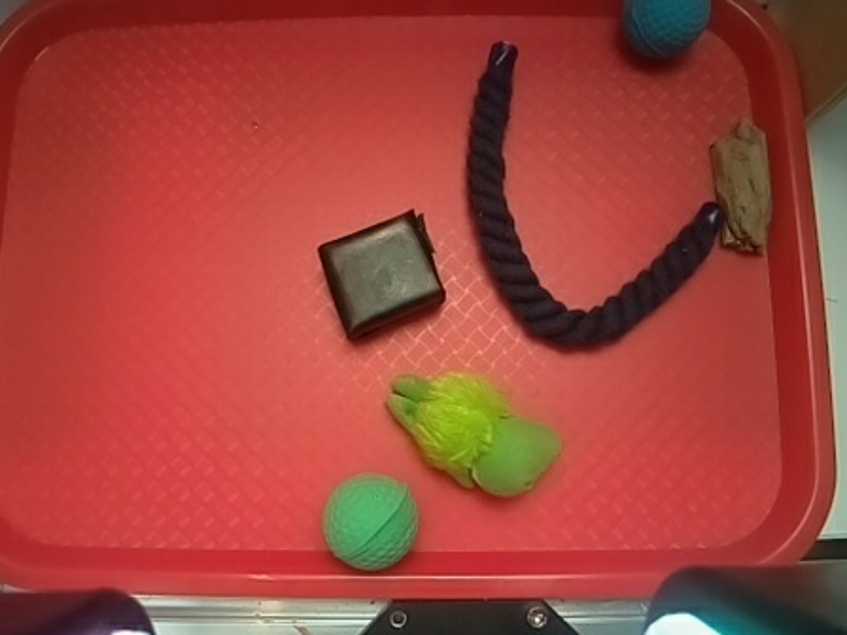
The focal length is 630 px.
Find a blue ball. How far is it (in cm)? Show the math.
Position in the image: (668, 12)
Edges: (622, 13), (709, 13)
Size in the image = 709 - 622 = 87 px
Physical size: about 4.1 cm
Distance from the camera = focal length * physical size / size in the image = 630 * 4.1 / 87 = 29.7 cm
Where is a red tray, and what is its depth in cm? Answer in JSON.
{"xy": [17, 320], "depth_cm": 30.7}
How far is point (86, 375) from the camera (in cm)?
30.3
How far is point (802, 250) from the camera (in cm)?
28.1
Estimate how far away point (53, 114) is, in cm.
31.7
